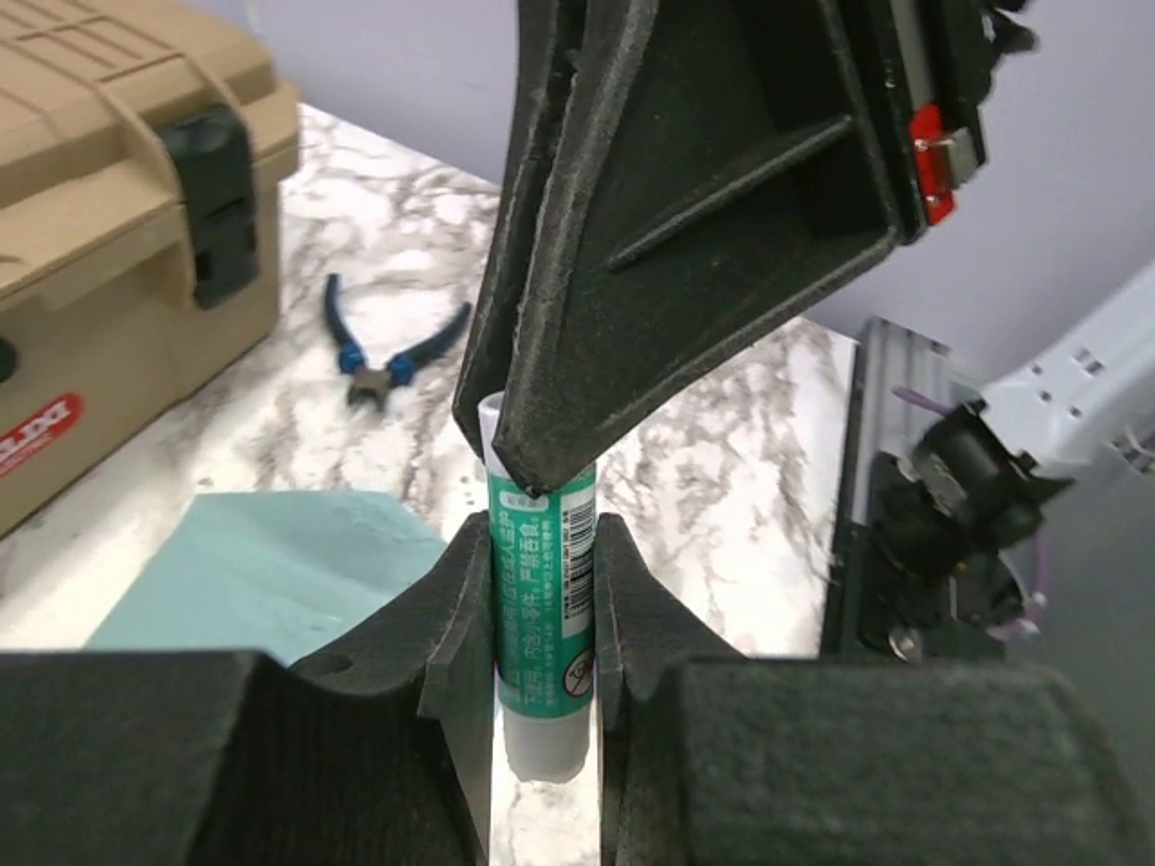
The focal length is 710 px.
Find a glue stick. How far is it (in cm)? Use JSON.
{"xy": [544, 533], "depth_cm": 11.8}
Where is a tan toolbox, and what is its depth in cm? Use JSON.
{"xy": [150, 118], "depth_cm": 34.3}
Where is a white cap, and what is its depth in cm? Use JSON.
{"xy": [547, 749], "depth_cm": 4.7}
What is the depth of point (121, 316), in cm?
38.4
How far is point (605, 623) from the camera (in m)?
0.089
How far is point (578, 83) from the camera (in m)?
0.109
